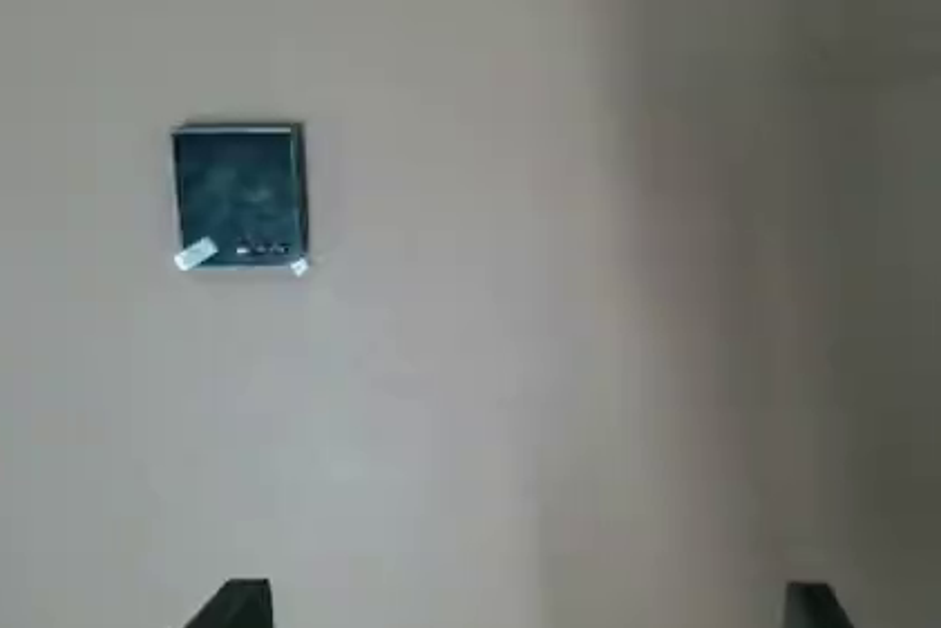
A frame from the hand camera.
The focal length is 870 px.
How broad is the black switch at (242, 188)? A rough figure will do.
I'd put it at 8 cm.

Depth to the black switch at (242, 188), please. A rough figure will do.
Estimated at 52 cm.

